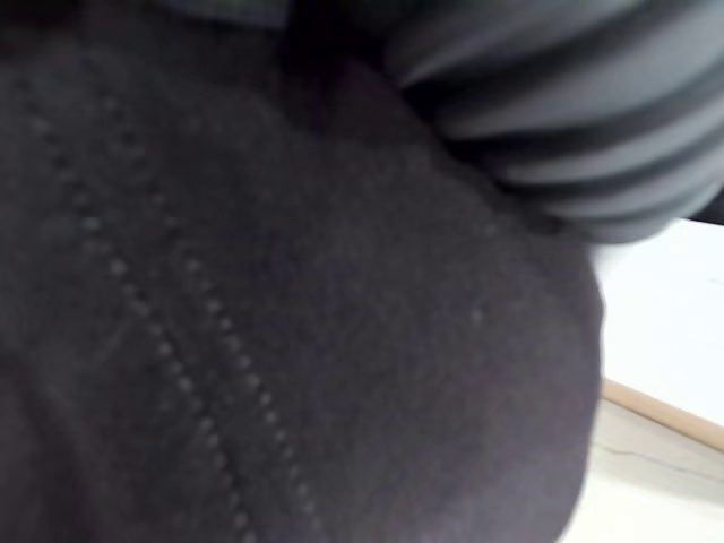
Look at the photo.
Determine whether point (x=140, y=240) is positioned at a distance of less than 9 cm from the camera.
Answer:
yes
Camera distance of point (x=402, y=330) (cm)? Answer in a sentence.
Answer:
Point (x=402, y=330) is at a depth of 6.7 cm.
How long would a straight line from point (x=406, y=359) to point (x=402, y=330) be (cm)? Answer in a sentence.
Answer:
Measured in 3D, the distance from point (x=406, y=359) to point (x=402, y=330) is 0.6 cm.
how far apart point (x=533, y=275) and point (x=463, y=207)
(Unit: cm) Answer in a sentence.
Answer:
Measured in 3D, the distance from point (x=533, y=275) to point (x=463, y=207) is 2.1 cm.
Point (x=198, y=429) is how far from the camera (cm)? Answer in a sentence.
Answer:
Measured from the camera, point (x=198, y=429) is 5.7 cm away.
What's the distance to point (x=470, y=439) from the camera position (cm)? Answer in a sentence.
Answer:
The camera depth at point (x=470, y=439) is 8.1 cm.
